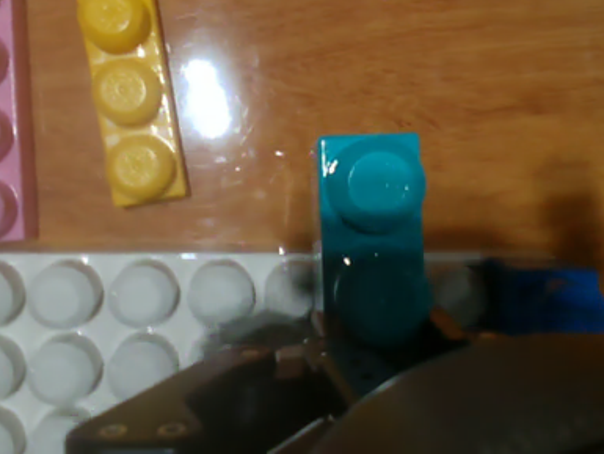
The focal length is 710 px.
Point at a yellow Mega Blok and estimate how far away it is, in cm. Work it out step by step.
Pixel: (116, 5)
Edges: (90, 59), (161, 46)
Apparent size = sqrt((161 - 90)^2 + (59 - 46)^2) = 72 px
Real size ≈ 3.0 cm
Depth = focal length * real size / apparent size = 710 * 3.0 / 72 = 29.6 cm
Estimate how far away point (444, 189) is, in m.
0.325
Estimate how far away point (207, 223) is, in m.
0.322
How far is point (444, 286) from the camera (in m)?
0.290
